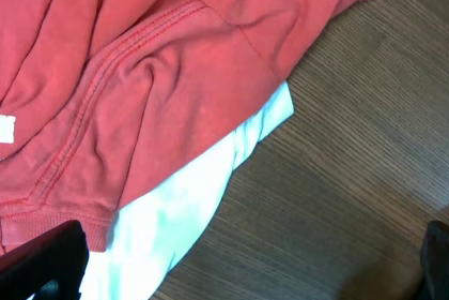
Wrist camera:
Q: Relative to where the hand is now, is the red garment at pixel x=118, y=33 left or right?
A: left
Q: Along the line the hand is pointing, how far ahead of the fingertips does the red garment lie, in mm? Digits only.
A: 105
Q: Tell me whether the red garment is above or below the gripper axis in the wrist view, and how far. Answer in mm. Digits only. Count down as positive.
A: -32
